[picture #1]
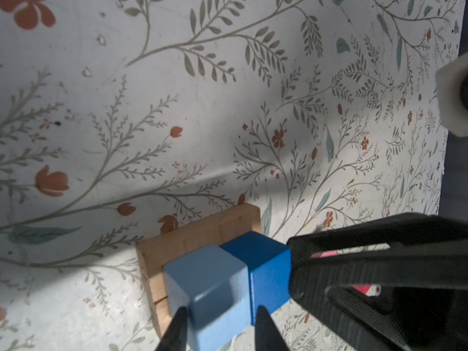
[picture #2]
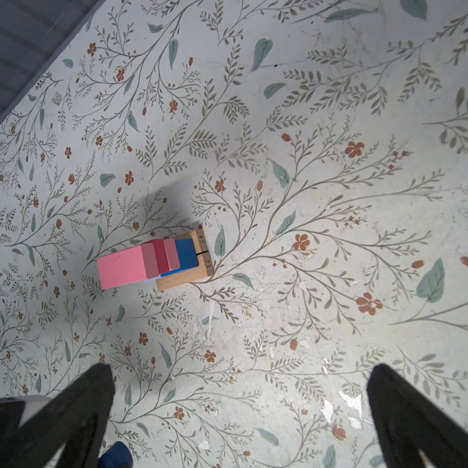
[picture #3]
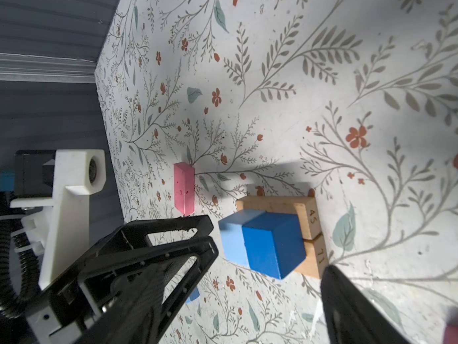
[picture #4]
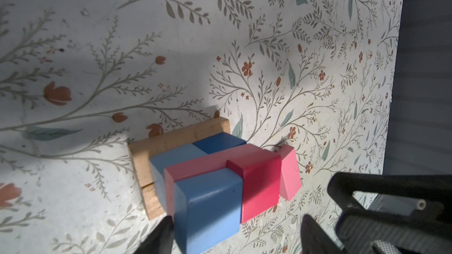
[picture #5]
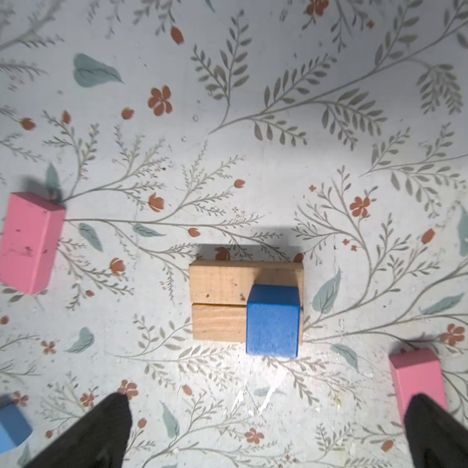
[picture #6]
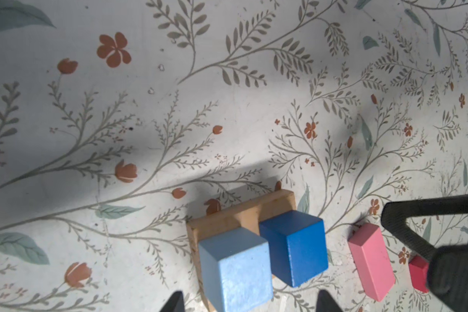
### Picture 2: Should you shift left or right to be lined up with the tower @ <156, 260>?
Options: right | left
left

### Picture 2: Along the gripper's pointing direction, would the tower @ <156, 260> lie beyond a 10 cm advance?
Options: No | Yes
Yes

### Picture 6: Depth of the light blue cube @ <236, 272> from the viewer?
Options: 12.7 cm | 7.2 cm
12.7 cm

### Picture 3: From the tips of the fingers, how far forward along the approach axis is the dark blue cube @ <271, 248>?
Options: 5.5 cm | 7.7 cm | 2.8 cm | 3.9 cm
3.9 cm

